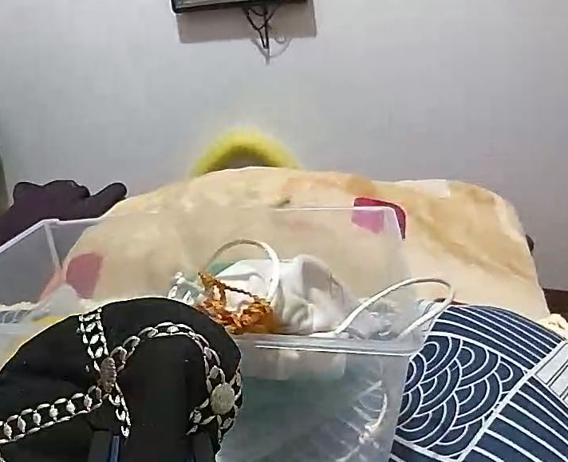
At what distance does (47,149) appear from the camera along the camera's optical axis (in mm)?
1611

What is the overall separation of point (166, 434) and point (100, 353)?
0.035m

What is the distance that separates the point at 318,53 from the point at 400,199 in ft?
2.653

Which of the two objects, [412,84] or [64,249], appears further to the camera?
[412,84]

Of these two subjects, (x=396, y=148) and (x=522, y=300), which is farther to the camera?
(x=396, y=148)

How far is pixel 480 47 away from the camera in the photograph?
1374mm

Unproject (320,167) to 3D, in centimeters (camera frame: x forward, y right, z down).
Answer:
(157.0, 12.0, -20.1)

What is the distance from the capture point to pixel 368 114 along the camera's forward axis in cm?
149.6

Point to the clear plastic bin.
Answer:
(318,432)

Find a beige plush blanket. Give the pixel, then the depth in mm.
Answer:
(317, 187), 806 mm

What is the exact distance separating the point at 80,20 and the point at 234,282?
5.158 feet

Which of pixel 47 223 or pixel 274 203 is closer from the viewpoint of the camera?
pixel 47 223

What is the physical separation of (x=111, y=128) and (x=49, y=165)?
290 mm

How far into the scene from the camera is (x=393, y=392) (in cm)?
17.2

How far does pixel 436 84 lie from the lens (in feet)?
4.707

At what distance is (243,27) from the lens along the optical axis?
1.427m

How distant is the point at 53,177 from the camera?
1652mm

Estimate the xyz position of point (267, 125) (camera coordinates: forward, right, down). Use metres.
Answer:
(1.538, -0.040, -0.330)

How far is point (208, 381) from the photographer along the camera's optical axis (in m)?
0.125
